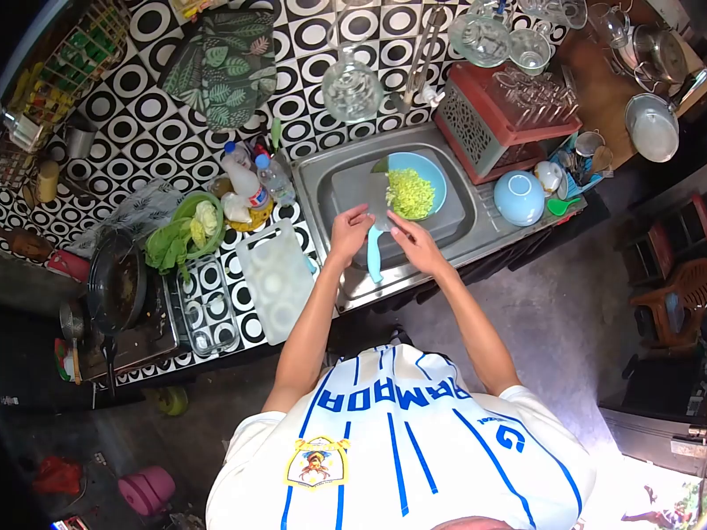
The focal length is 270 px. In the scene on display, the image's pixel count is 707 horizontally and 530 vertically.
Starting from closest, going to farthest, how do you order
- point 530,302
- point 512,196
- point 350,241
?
point 350,241, point 512,196, point 530,302

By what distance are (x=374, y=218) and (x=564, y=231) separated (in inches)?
36.05

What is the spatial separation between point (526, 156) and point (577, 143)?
21.9 cm

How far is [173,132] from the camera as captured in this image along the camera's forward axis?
51.8 cm

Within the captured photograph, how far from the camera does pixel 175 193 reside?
724 mm

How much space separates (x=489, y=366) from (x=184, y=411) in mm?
1815

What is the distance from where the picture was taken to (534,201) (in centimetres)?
70.3

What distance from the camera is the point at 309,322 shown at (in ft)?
1.549

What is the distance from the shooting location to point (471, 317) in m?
0.469

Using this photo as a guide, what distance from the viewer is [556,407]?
133.9cm

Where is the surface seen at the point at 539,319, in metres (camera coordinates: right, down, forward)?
(1.226, 0.380, 1.479)

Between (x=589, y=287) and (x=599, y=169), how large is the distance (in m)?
1.411

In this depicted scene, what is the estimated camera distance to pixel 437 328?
1600mm

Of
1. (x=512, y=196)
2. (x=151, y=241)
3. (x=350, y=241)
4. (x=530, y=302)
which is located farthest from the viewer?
(x=530, y=302)

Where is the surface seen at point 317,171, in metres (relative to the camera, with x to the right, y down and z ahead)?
(-0.121, -0.301, 0.839)

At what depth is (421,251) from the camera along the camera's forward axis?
20.55 inches

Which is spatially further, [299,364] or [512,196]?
[512,196]

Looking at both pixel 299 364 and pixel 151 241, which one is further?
pixel 151 241

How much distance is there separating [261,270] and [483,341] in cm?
62.2

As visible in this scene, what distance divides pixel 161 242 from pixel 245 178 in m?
0.299

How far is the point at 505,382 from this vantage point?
395 mm

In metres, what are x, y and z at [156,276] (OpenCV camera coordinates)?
(-0.609, 0.040, 0.673)

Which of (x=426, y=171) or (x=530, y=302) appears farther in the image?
(x=530, y=302)
